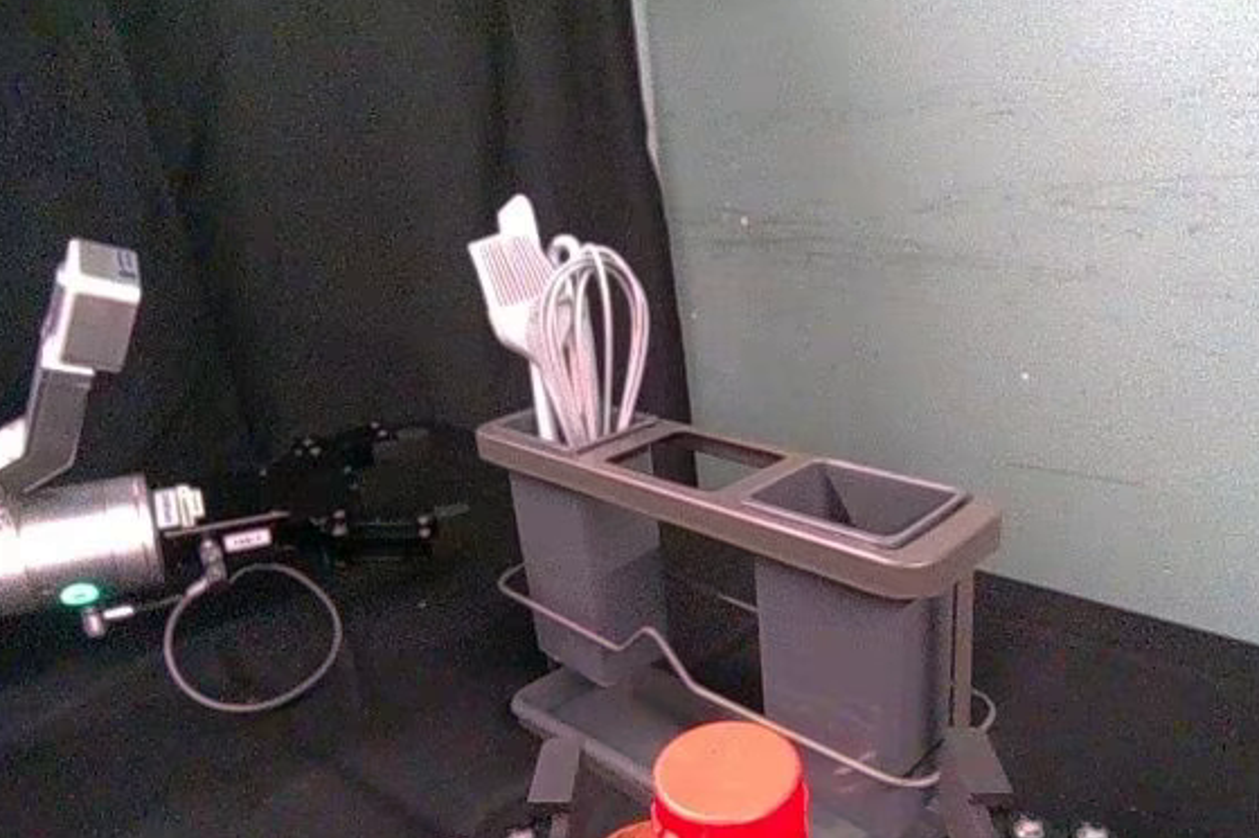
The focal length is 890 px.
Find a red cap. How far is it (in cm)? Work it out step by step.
Pixel: (733, 816)
Opposite edges: (652, 821), (809, 821)
Apparent span = 809 - 652 = 157 px
Actual span ≈ 2.9 cm
Depth = focal length × actual span / apparent span = 890 × 2.9 / 157 = 16.4 cm
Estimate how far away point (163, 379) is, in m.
0.793
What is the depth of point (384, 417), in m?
0.955
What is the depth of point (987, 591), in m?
0.550
